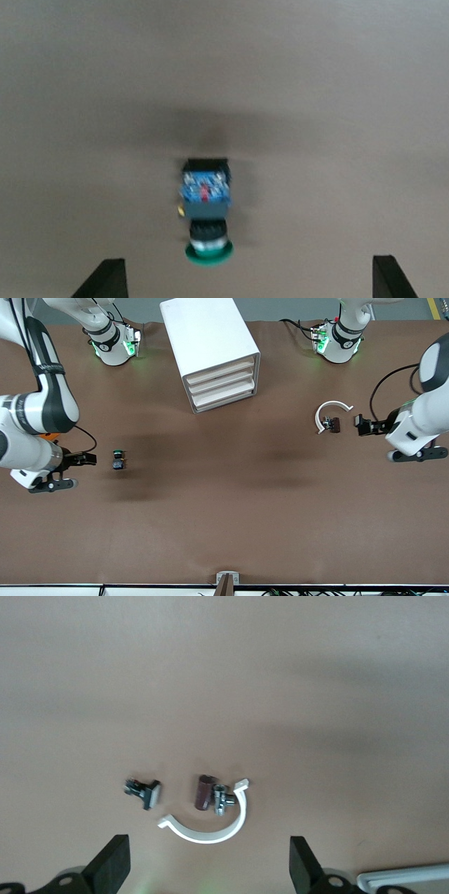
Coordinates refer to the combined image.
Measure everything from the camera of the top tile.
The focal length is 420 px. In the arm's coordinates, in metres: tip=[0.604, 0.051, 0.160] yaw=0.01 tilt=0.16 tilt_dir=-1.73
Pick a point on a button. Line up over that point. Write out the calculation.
Button: pixel (207, 219)
Where the gripper would land: (266, 135)
Gap right in the image ≈ -0.044 m
Gap up in the image ≈ -0.060 m
Image right, in the arm's axes = (cos(yaw), sin(yaw)) = (cos(0.01), sin(0.01)) = (1.000, 0.010)
Image up, in the arm's axes = (-sin(yaw), cos(yaw)) = (-0.010, 1.000)
Move = gap right × image right + gap up × image up = -0.044 × (1.000, 0.010) + (-0.060) × (-0.010, 1.000) = (-0.043, -0.060) m
Goal = tip + move = (0.604, 0.051) + (-0.043, -0.060) = (0.561, -0.009) m
Distance to move = √((-0.043)² + (-0.060)²) = 0.074 m
Lined up before the move (within 0.02 m)? 0.074 ≥ 0.02, so no
